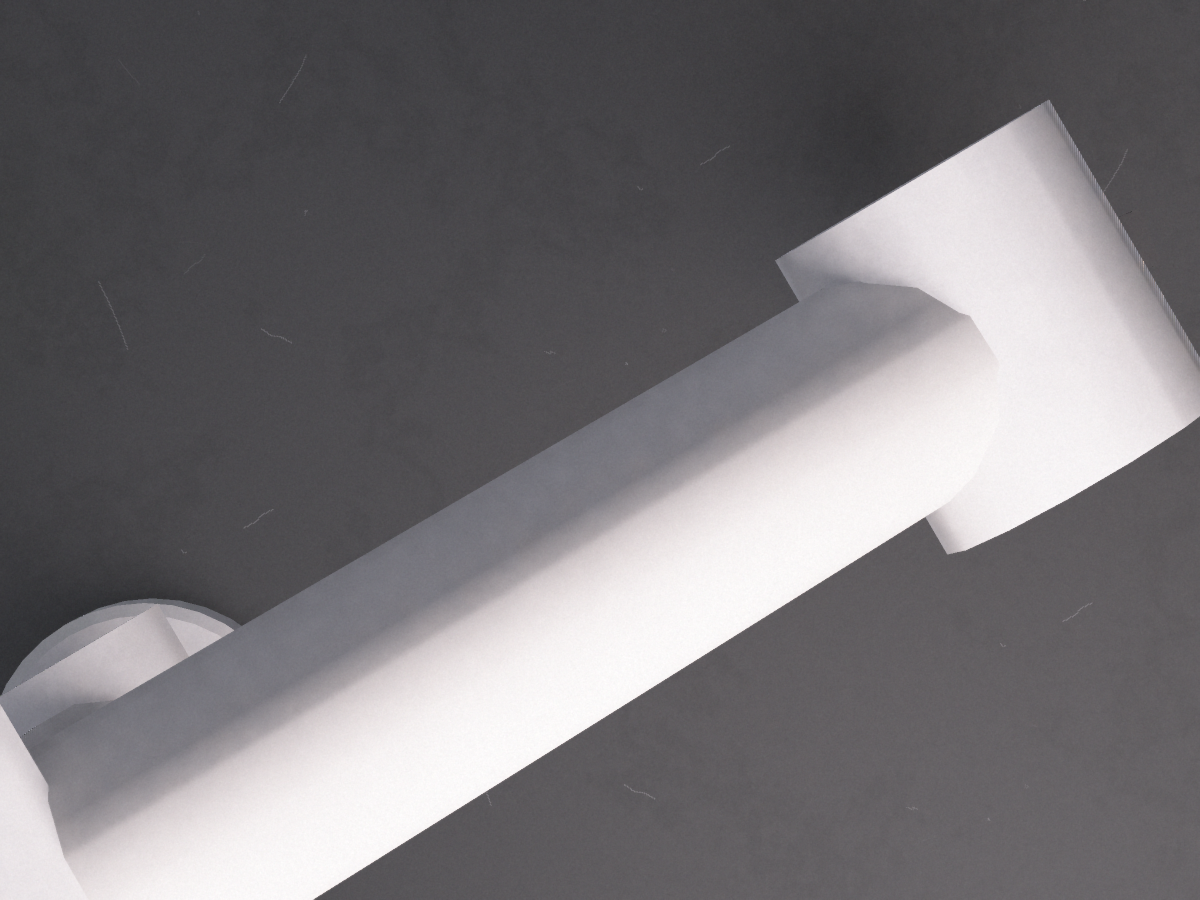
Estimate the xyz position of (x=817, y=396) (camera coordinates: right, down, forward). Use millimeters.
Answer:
(54, -13, 1127)

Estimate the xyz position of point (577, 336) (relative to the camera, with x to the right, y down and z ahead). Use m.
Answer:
(-0.008, -0.040, 1.569)

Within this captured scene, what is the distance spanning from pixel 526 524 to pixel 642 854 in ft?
1.646

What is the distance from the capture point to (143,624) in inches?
56.20

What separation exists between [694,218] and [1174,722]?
0.243m

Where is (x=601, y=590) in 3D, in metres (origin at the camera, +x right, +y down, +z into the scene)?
(0.000, 0.034, 1.086)

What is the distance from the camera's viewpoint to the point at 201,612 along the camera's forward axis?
1542 mm

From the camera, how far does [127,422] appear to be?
5.149ft

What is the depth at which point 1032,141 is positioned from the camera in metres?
1.162

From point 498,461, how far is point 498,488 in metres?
0.466

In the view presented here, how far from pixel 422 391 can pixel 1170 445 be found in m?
0.261

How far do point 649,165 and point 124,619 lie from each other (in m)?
0.240

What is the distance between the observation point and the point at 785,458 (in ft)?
3.665

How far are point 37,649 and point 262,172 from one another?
0.183 m

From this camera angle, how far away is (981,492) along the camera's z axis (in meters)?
1.162

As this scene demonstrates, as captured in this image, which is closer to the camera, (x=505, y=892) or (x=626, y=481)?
(x=626, y=481)

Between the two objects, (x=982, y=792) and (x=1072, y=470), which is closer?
(x=1072, y=470)

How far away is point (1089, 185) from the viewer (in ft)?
3.849

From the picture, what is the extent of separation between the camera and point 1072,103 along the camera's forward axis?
1567mm

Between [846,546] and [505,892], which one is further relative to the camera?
[505,892]

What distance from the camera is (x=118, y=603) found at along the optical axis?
1559 millimetres
